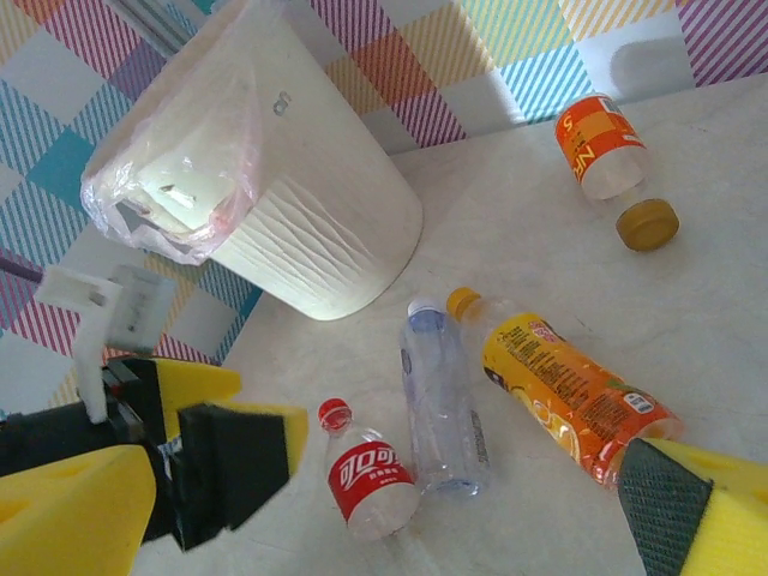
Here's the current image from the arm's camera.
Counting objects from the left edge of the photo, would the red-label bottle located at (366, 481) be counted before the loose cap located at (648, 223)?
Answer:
yes
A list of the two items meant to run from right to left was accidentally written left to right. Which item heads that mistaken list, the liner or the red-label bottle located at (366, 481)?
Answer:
the liner
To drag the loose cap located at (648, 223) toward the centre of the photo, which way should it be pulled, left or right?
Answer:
left
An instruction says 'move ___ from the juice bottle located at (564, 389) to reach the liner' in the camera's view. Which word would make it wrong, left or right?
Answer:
right
